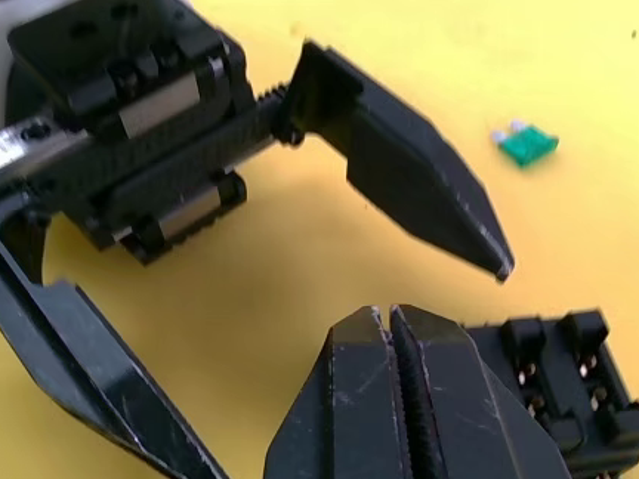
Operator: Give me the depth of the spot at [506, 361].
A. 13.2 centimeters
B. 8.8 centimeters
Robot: A
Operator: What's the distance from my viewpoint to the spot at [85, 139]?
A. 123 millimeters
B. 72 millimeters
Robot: A
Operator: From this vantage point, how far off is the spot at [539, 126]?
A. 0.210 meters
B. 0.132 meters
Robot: A
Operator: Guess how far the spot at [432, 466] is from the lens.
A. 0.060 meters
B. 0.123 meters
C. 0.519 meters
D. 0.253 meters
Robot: A
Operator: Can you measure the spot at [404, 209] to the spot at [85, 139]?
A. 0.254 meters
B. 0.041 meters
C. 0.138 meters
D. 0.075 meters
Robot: D
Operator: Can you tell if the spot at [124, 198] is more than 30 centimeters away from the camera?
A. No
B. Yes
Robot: A
